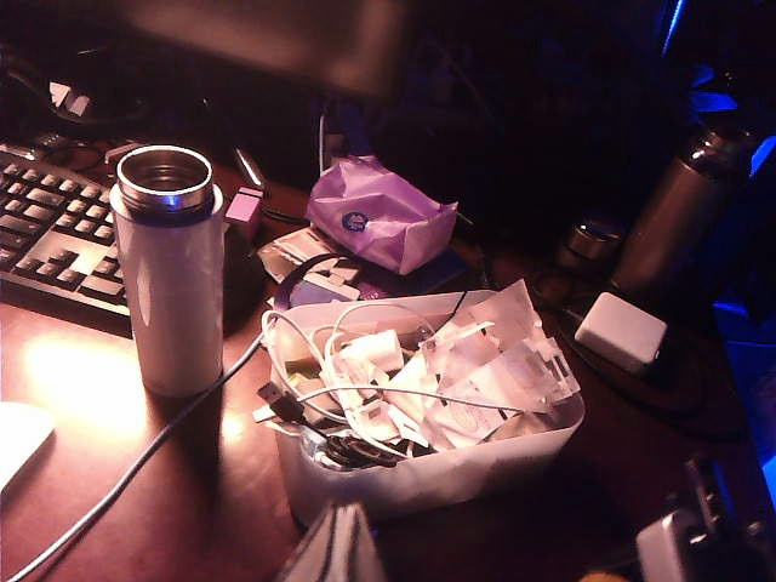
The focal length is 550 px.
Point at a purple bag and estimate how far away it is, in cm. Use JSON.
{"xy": [361, 205], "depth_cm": 57.4}
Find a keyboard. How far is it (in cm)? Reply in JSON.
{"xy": [61, 272], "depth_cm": 49.5}
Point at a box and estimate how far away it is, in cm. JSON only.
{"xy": [438, 479], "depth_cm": 39.0}
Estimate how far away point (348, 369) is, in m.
0.44
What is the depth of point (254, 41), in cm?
60.9
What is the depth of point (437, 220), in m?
0.56
